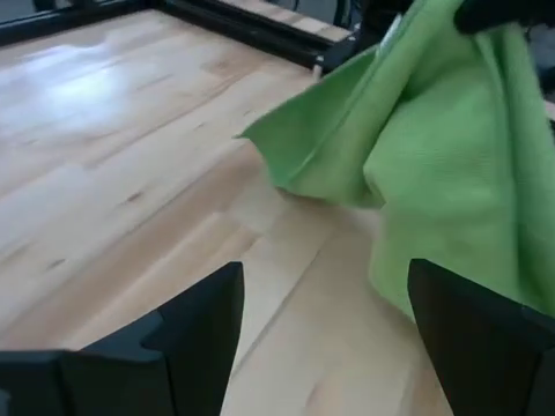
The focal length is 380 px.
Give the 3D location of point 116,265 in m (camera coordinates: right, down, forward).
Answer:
(-0.110, 0.039, 0.258)

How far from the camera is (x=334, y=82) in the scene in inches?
10.23

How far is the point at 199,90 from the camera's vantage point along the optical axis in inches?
17.51

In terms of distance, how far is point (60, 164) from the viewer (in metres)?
0.322

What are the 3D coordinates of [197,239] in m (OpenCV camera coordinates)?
(-0.060, 0.024, 0.283)

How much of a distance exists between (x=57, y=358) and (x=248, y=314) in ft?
0.706

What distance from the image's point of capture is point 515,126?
0.179m

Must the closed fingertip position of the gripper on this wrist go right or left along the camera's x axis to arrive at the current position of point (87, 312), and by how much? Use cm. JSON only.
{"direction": "left", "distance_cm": 13.0}

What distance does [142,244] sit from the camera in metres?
0.273

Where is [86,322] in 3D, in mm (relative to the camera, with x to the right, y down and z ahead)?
(-115, 69, 226)

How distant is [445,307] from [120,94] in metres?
0.421

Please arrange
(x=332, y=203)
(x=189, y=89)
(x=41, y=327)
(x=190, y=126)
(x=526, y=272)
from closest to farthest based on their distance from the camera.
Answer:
1. (x=526, y=272)
2. (x=41, y=327)
3. (x=332, y=203)
4. (x=190, y=126)
5. (x=189, y=89)

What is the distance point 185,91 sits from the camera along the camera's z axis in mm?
438

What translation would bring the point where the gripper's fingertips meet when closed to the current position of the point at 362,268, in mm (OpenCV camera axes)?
(51, 26, 174)

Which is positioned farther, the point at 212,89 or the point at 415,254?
the point at 212,89

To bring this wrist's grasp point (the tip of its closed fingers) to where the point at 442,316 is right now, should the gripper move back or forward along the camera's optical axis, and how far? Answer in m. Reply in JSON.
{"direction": "back", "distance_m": 0.024}

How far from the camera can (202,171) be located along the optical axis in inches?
13.38

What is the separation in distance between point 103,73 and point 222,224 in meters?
0.274

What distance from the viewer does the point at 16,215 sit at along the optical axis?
0.912 feet

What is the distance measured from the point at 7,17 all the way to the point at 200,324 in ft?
1.863

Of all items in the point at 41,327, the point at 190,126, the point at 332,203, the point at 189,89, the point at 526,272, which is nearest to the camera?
the point at 526,272

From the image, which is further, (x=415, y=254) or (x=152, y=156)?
(x=152, y=156)

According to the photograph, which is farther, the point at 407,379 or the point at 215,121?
the point at 215,121

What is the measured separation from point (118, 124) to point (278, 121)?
0.580 ft

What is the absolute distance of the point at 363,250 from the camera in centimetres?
29.7

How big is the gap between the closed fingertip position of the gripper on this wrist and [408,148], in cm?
11.9

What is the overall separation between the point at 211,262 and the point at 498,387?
22.2cm
